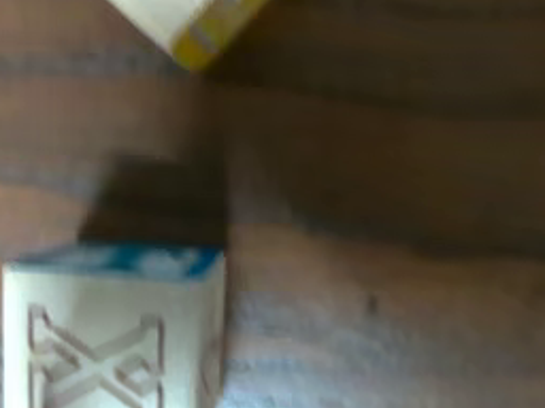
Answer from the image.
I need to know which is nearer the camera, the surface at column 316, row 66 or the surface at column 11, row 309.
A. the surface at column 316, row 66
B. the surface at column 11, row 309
B. the surface at column 11, row 309
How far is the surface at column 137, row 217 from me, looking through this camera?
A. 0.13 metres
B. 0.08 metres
A. 0.13 metres
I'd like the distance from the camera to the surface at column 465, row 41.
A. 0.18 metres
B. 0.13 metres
B. 0.13 metres
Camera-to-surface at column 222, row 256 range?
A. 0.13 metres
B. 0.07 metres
A. 0.13 metres
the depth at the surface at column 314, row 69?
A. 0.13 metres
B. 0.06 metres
A. 0.13 metres
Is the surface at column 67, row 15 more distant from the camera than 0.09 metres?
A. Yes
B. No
A. Yes
